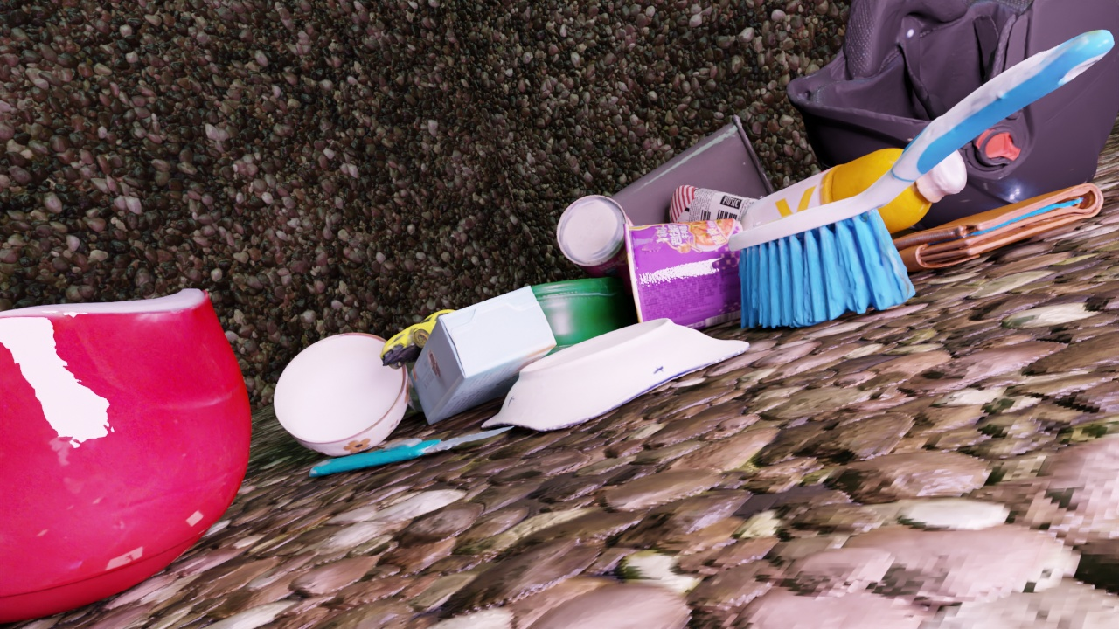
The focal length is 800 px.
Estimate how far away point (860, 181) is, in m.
0.617
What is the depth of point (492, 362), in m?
0.616
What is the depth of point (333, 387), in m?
0.669
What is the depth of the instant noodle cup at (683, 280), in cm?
68.8
